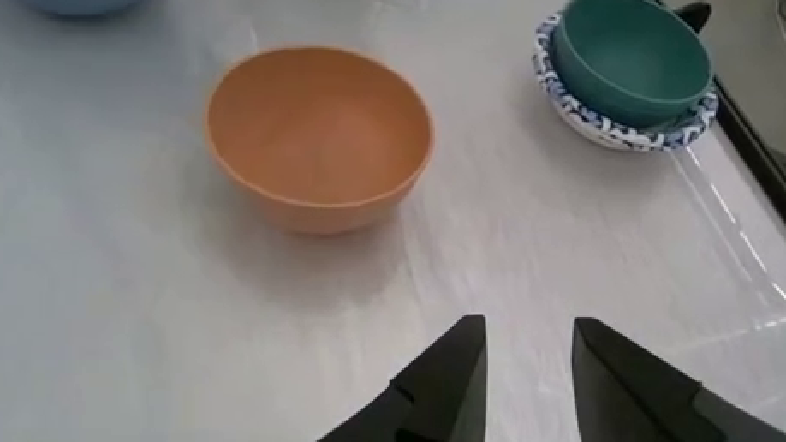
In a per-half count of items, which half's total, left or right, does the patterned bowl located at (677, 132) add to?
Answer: right
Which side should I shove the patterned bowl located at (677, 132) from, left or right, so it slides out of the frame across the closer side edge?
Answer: left
